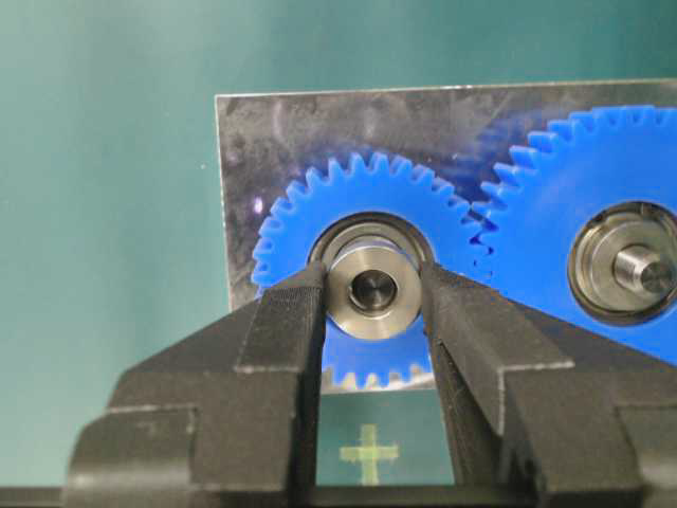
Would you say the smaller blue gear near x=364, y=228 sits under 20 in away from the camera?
yes

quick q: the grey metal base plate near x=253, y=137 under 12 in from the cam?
yes

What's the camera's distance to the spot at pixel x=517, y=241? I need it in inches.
about 7.1 in

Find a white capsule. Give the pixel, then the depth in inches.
not in this picture

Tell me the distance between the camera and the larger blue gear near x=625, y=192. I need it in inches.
about 7.1 in

